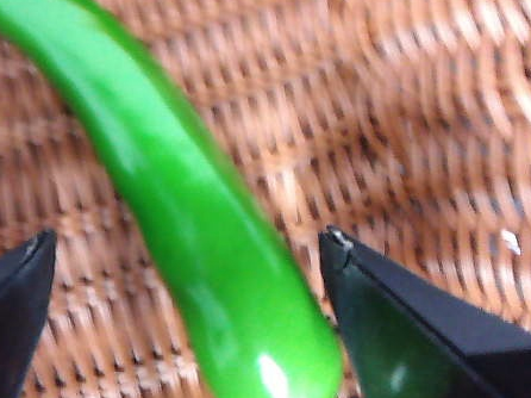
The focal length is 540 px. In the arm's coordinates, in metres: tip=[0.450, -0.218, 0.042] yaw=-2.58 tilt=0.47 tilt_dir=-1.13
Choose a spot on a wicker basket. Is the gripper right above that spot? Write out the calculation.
Wicker basket: at (419, 88)
Going straight down, the gripper lands at: (189, 245)
Gap right in the image ~ 0.055 m
Gap up in the image ~ 0.037 m
Image right, in the arm's axes = (cos(yaw), sin(yaw)) = (cos(-2.58), sin(-2.58)) = (-0.846, -0.533)
Image up, in the arm's axes = (-sin(yaw), cos(yaw)) = (0.533, -0.846)
Move = gap right * image right + gap up * image up = 0.055 * (-0.846, -0.533) + 0.037 * (0.533, -0.846) = (-0.027, -0.061) m
New position = tip + move = (0.450, -0.218) + (-0.027, -0.061) = (0.423, -0.279) m
Length of the move = sqrt((-0.027)**2 + (-0.061)**2) = 0.067 m
Lined up (within 0.02 m)? 0.067 >= 0.02, so no
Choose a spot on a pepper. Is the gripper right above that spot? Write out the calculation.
Pepper: at (158, 149)
Going straight down, the gripper lands at: (189, 245)
Gap right in the image ~ -0.007 m
Gap up in the image ~ 0.022 m
Image right, in the arm's axes = (cos(yaw), sin(yaw)) = (cos(-2.58), sin(-2.58)) = (-0.846, -0.533)
Image up, in the arm's axes = (-sin(yaw), cos(yaw)) = (0.533, -0.846)
Move = gap right * image right + gap up * image up = -0.007 * (-0.846, -0.533) + 0.022 * (0.533, -0.846) = (0.018, -0.015) m
New position = tip + move = (0.450, -0.218) + (0.018, -0.015) = (0.468, -0.233) m
Length of the move = sqrt(0.018**2 + (-0.015)**2) = 0.023 m
Lined up (within 0.02 m)? 0.023 >= 0.02, so no
